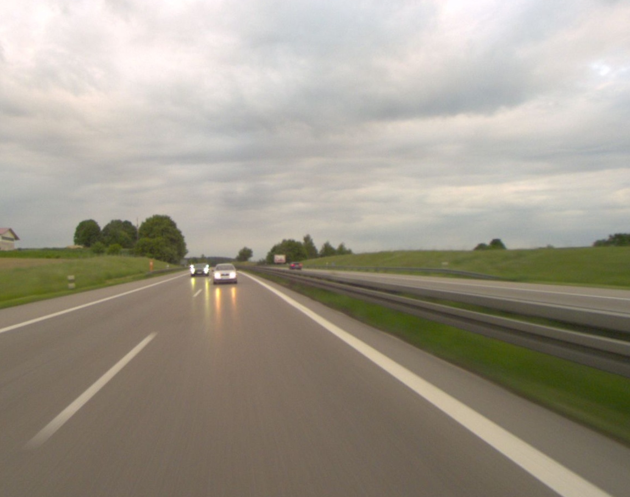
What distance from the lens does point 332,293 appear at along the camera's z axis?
1857 centimetres

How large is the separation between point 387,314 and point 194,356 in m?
5.86

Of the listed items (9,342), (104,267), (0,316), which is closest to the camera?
(9,342)

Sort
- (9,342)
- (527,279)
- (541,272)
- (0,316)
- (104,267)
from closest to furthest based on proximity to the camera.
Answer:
(9,342), (0,316), (527,279), (541,272), (104,267)

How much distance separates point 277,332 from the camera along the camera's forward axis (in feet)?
37.0

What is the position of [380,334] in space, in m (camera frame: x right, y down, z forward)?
(1.25, 1.82, 10.79)

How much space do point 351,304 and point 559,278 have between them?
23.8 meters

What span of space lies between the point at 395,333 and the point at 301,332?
199 centimetres

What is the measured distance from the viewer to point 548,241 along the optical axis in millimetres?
53981

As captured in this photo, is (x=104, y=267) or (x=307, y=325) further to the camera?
(x=104, y=267)

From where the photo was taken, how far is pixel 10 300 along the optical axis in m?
21.7

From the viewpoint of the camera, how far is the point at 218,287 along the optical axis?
29919 millimetres

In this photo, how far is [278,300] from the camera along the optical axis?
19690 millimetres

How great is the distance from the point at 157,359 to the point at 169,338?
226cm

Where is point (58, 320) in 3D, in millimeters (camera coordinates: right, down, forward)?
(-7778, 2158, 13854)

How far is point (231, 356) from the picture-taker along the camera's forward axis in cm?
849

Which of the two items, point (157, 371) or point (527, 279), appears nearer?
point (157, 371)

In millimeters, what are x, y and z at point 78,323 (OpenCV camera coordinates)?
(-6752, 2117, 13145)

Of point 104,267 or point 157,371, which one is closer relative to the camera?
point 157,371

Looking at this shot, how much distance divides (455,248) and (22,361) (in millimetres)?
69955

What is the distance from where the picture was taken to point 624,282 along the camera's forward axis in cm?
3017

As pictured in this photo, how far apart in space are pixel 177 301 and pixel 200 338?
9917 mm

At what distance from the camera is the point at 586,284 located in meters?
29.7
